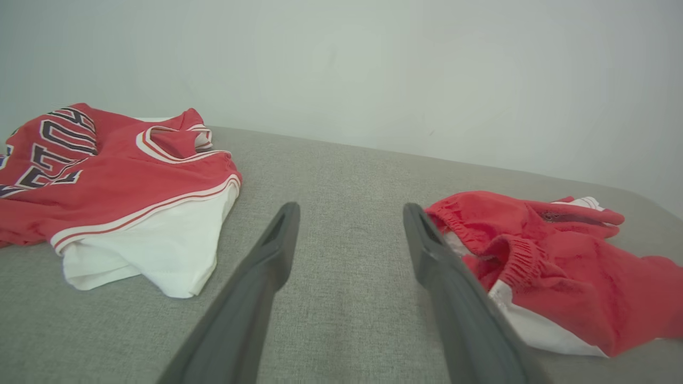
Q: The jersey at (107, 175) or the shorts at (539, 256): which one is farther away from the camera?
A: jersey
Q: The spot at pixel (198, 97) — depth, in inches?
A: 23.2
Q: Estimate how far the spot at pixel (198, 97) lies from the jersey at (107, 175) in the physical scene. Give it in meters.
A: 0.413
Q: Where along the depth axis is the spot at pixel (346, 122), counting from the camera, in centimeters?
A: 62.4
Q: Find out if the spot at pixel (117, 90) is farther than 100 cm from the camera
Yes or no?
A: No
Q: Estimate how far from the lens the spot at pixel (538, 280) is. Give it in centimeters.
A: 15.7
